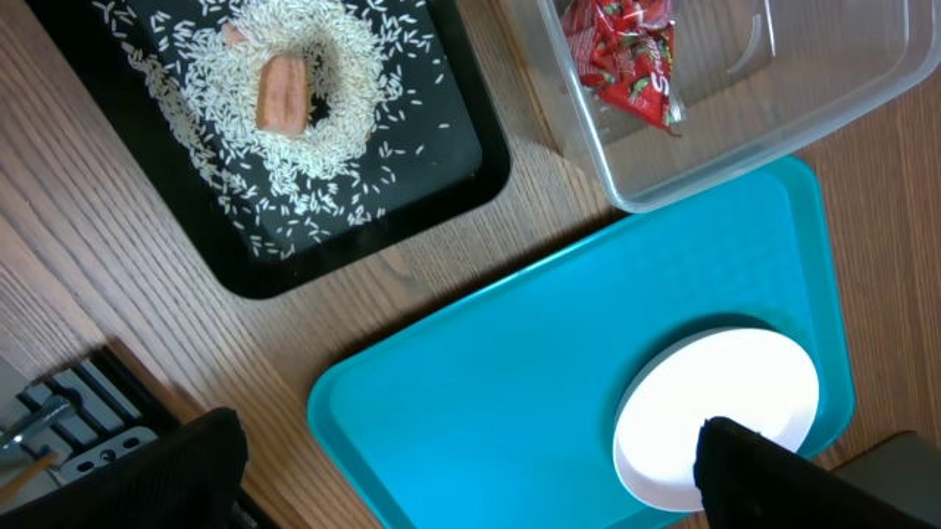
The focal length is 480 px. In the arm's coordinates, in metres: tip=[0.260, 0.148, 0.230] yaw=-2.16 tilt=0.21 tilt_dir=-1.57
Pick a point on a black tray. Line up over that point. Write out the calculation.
Black tray: pixel (430, 197)
Where the gripper would land: (410, 198)
Error right in the image ≈ 0.013 m
Error up in the image ≈ 0.000 m
Image right, in the arm's axes = (cos(yaw), sin(yaw)) = (cos(-2.16), sin(-2.16)) = (-0.556, -0.831)
Image up, in the arm's axes = (-sin(yaw), cos(yaw)) = (0.831, -0.556)
Move = error right × image right + error up × image up = 0.013 × (-0.556, -0.831) + 0.000 × (0.831, -0.556) = (-0.007, -0.011) m
Goal = tip + move = (0.260, 0.148) + (-0.007, -0.011) = (0.253, 0.137) m
Distance to move = √((-0.007)² + (-0.011)²) = 0.013 m
Lined up before the move (within 0.02 m)? 0.013 < 0.02, so yes
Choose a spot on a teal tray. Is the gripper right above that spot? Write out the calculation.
Teal tray: pixel (462, 416)
Where the gripper would land: (410, 198)
Error right in the image ≈ 0.035 m
Error up in the image ≈ -0.177 m
Image right, in the arm's axes = (cos(yaw), sin(yaw)) = (cos(-2.16), sin(-2.16)) = (-0.556, -0.831)
Image up, in the arm's axes = (-sin(yaw), cos(yaw)) = (0.831, -0.556)
Move = error right × image right + error up × image up = 0.035 × (-0.556, -0.831) + (-0.177) × (0.831, -0.556) = (-0.167, 0.069) m
Goal = tip + move = (0.260, 0.148) + (-0.167, 0.069) = (0.093, 0.217) m
Distance to move = √((-0.167)² + 0.069²) = 0.181 m
Lined up (within 0.02 m)? 0.181 ≥ 0.02, so no
